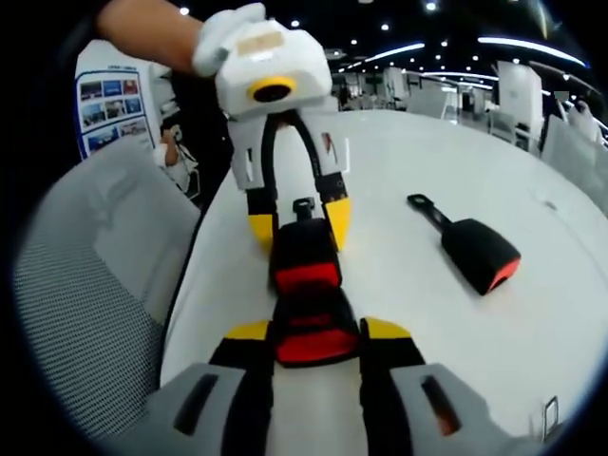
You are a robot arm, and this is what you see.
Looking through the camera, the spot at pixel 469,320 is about 10.1 cm away.
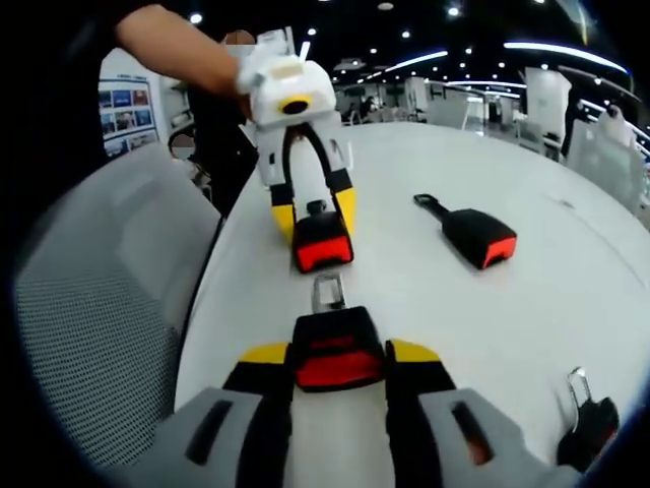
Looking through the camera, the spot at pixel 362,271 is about 18.2 cm away.
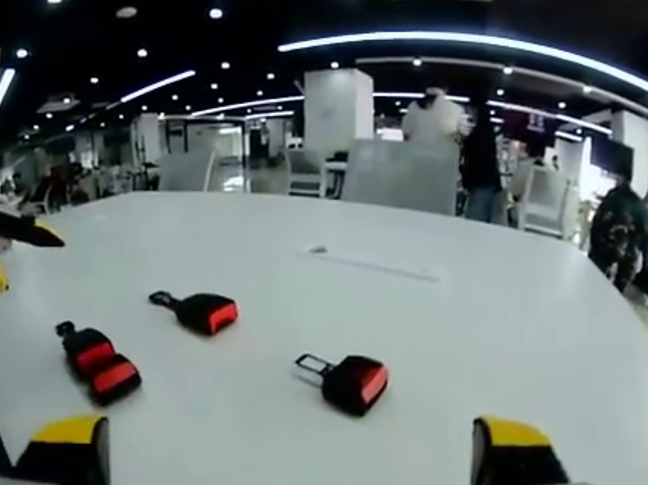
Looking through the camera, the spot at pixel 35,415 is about 17.3 cm away.
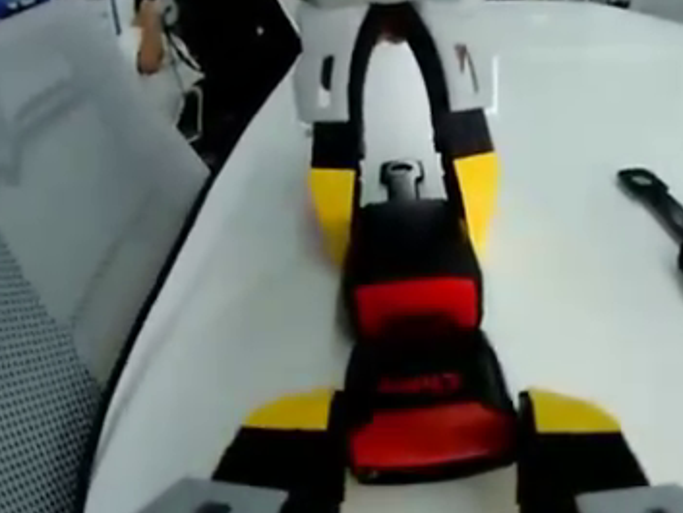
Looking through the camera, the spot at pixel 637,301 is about 14.0 cm away.
